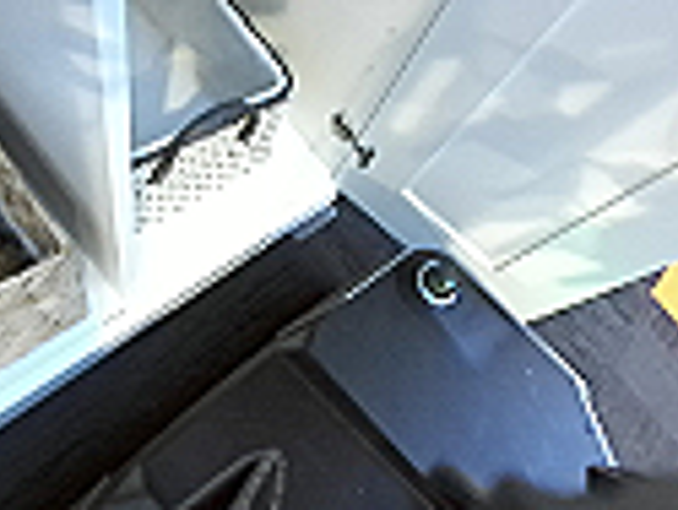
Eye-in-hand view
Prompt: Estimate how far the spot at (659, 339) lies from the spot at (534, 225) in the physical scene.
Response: about 68.6 centimeters

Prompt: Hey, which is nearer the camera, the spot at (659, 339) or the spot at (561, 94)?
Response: the spot at (561, 94)

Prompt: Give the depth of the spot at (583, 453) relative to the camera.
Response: about 53.2 centimeters

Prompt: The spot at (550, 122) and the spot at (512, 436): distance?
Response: about 34.7 centimeters

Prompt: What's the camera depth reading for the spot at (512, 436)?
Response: about 52.0 centimeters

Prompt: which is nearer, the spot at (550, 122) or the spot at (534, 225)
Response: the spot at (550, 122)

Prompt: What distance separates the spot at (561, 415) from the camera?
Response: about 55.0 centimeters

